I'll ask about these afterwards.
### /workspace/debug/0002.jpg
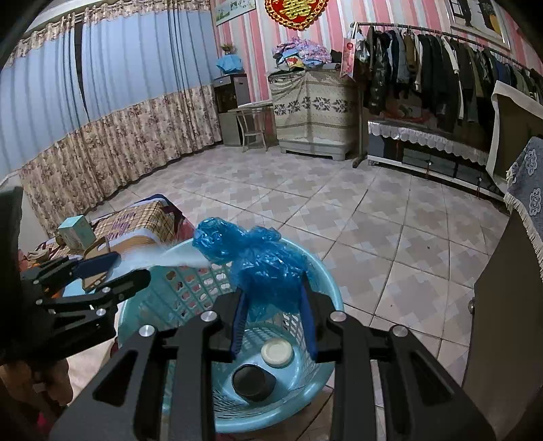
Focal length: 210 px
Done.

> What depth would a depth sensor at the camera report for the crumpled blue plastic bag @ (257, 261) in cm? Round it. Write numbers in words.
twelve centimetres
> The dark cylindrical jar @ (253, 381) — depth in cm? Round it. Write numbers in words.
twenty-five centimetres
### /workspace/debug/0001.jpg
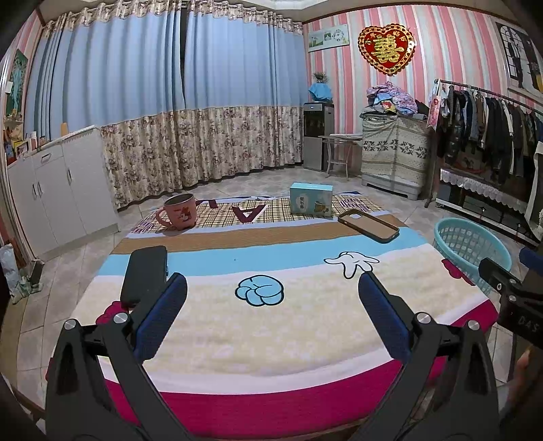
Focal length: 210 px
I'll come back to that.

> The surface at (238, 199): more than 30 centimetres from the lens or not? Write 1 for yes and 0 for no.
1
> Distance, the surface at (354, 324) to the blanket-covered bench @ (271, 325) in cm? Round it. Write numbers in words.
eleven centimetres
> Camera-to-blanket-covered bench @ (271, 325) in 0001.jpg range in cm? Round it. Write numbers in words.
twenty-four centimetres
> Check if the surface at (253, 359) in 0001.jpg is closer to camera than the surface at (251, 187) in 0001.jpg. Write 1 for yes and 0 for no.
1
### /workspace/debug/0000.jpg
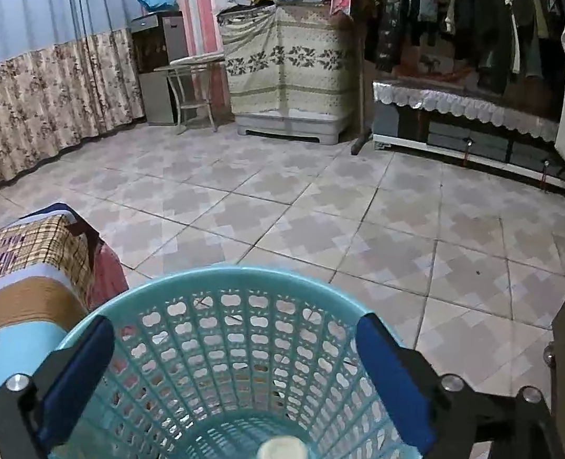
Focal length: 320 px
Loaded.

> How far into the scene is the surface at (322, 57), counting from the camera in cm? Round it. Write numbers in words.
one hundred sixty-four centimetres
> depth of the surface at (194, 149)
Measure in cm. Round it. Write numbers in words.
one hundred ninety-nine centimetres
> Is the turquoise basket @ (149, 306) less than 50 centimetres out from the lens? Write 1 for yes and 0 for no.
1
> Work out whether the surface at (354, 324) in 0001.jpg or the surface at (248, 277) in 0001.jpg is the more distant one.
the surface at (248, 277) in 0001.jpg
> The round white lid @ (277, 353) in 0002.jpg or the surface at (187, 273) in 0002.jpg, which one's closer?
the surface at (187, 273) in 0002.jpg
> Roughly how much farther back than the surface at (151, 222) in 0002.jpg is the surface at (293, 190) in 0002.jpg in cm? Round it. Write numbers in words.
one hundred six centimetres
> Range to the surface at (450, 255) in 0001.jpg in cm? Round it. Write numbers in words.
thirty centimetres
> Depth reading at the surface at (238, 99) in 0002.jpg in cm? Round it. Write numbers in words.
two hundred thirty-eight centimetres
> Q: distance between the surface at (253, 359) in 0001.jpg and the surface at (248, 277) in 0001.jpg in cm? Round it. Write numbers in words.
fifteen centimetres
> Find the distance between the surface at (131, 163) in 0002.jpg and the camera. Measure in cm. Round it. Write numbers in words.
two hundred six centimetres
